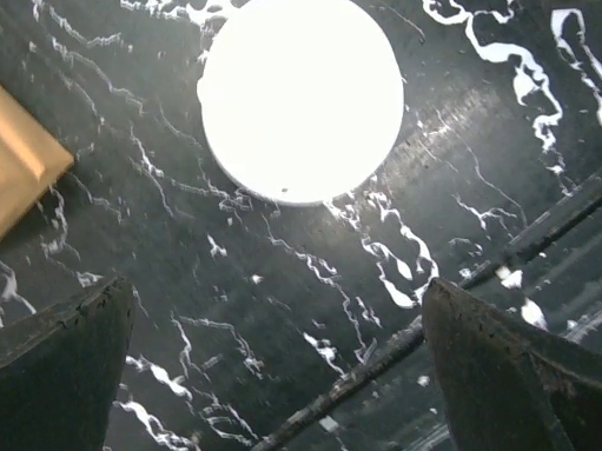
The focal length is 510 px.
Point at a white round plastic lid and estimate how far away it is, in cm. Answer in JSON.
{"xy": [298, 87], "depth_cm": 21.4}
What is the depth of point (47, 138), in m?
0.309
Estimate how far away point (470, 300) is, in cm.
11.9
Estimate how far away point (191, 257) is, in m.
0.339
